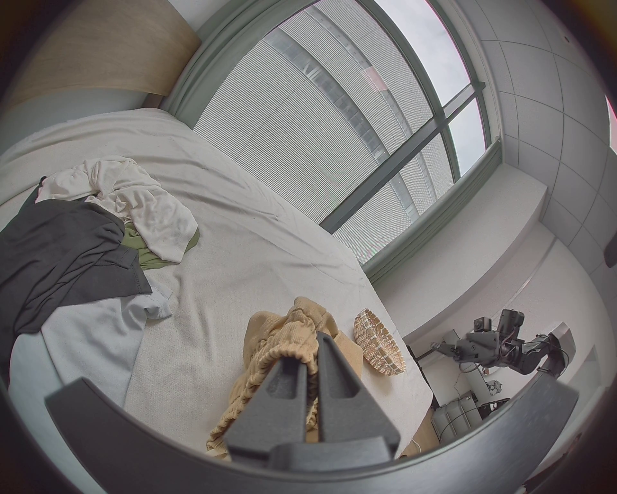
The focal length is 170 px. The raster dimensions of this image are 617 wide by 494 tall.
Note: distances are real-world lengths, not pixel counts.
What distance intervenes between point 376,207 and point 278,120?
43.44 inches

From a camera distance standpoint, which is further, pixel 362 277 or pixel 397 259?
pixel 397 259

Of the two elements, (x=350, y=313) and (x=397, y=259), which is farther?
(x=397, y=259)

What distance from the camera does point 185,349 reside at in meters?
0.187

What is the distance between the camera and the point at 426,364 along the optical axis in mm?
1630

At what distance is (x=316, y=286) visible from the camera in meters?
0.619

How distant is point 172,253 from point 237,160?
3.318 ft

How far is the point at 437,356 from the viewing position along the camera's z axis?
1.572 meters

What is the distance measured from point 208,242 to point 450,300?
2.096m

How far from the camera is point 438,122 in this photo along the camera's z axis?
105.2cm

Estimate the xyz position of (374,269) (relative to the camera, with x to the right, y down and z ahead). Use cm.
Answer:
(75.7, 25.0, 182.8)

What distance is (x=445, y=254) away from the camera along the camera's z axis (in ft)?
5.183

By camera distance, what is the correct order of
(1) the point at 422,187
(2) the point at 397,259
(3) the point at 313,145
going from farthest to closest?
(2) the point at 397,259 > (1) the point at 422,187 > (3) the point at 313,145

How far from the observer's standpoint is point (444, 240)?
5.380ft

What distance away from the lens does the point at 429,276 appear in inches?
63.89

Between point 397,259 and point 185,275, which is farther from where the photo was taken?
point 397,259

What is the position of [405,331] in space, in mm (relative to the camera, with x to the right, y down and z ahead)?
(1064, 934, 1555)

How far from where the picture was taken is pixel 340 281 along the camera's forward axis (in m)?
0.842

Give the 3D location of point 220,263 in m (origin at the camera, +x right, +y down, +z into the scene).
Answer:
(-0.204, 0.038, 0.357)

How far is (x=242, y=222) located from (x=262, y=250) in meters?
0.125

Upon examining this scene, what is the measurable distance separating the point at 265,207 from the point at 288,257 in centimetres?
31.7

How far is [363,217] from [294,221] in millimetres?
830

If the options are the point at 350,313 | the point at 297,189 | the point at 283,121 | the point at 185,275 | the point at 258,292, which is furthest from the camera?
the point at 297,189
